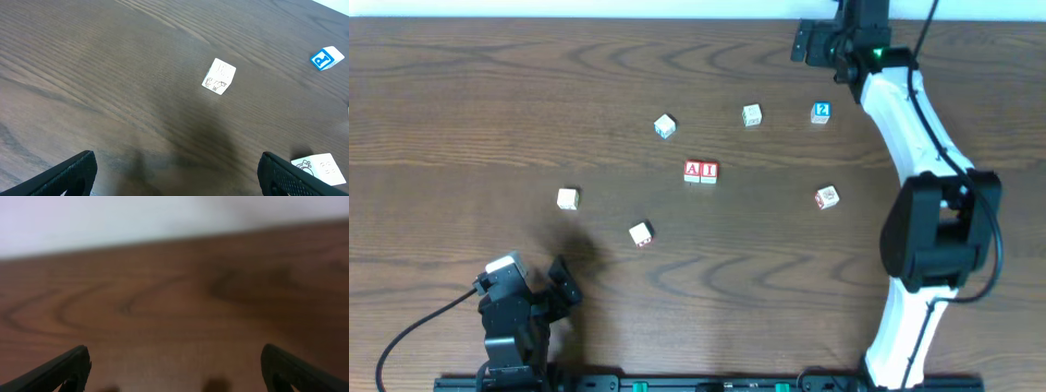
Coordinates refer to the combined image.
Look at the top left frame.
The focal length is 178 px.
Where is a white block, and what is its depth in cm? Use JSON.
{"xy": [219, 76], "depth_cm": 21.7}
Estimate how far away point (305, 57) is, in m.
0.33
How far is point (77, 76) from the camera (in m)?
0.21
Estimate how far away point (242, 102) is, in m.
0.24
